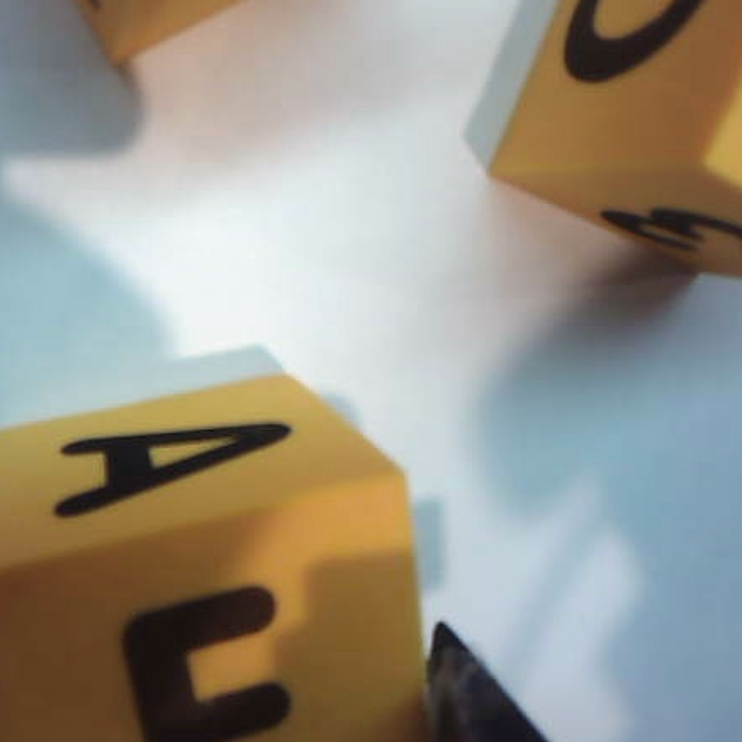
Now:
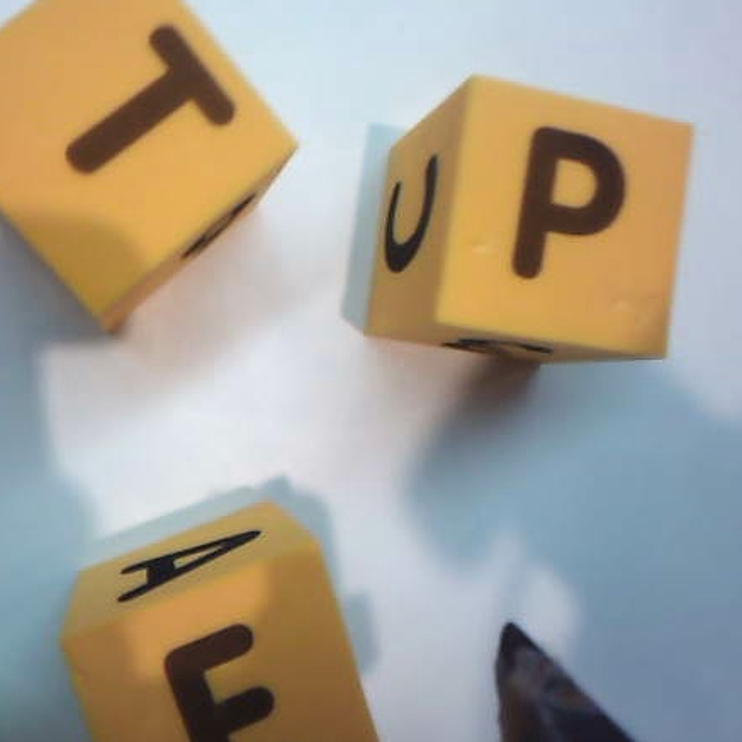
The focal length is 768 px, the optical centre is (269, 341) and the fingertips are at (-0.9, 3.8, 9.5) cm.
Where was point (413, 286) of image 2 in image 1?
[631, 108]
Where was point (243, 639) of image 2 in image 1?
[260, 610]
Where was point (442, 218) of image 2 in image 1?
out of view
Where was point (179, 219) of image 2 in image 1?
out of view
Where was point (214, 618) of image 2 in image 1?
[219, 572]
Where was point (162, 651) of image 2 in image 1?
[122, 614]
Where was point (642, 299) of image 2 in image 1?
out of view
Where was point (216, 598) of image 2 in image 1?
[228, 538]
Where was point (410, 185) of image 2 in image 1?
out of view
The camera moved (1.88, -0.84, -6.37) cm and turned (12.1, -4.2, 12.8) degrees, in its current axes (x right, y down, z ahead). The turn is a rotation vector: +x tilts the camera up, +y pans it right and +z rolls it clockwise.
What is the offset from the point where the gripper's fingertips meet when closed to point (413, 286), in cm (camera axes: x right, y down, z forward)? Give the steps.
In image 1: (631, 108)
Lens distortion: small
With the camera's turn undone = (631, 108) rotated by (-12.1, 4.2, -12.8) degrees = (638, 193)
Shift in x = 638 − 413 = 225 px
Pixels from centre = 638 − 269 = 369 px
Depth = (focal length × move right − pixels from centre × move ahead) / shift = (768 × 1.88 − 369 × (-6.37)) / 225 = (1443.84 − (-2350.53)) / 225 = 3794.37 / 225 = 16.9 cm
Right of the camera = (x − centre x) × depth / focal length = (413 − 269) × 16.9 / 768 = 3.2 cm
Down from the camera = (y − centre y) × depth / focal length = (286 − 341) × 16.9 / 768 = -1.2 cm
Offset = (right, down, depth) − fingertips = (3.2, -1.2, 16.9) − (-0.9, 3.8, 9.5) = (4.1, -5.0, 7.4) cm
Would the fingertips close on that exact spot? no
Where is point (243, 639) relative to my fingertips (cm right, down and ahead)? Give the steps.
In image 1: (260, 610)
Lens distortion: small
With the camera's turn undone = (260, 610) rotated by (-12.1, 4.2, -12.8) degrees = (404, 798)
Shift in x = 404 − 243 = 161 px
Pixels from centre = 404 − 269 = 135 px
Depth = (focal length × move right − pixels from centre × move ahead) / shift = (768 × 1.88 − 135 × (-6.37)) / 161 = (1443.84 − (-859.95)) / 161 = 2303.79 / 161 = 14.3 cm
Right of the camera = (x − centre x) × depth / focal length = (243 − 269) × 14.3 / 768 = -0.5 cm
Down from the camera = (y − centre y) × depth / focal length = (639 − 341) × 14.3 / 768 = 5.5 cm
Offset = (right, down, depth) − fingertips = (-0.5, 5.5, 14.3) − (-0.9, 3.8, 9.5) = (0.4, 1.7, 4.8) cm
Would the fingertips close on that exact spot? no
